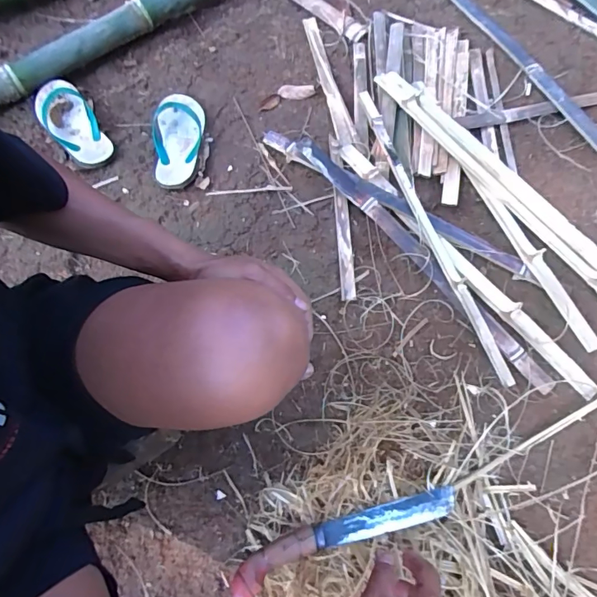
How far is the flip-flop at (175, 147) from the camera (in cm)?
94.1
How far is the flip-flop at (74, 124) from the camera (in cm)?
94.4
